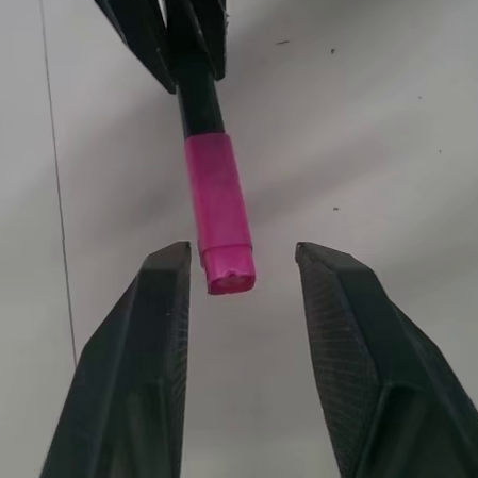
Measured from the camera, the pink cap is 3.8 inches away.
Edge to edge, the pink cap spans 0.5 inches.
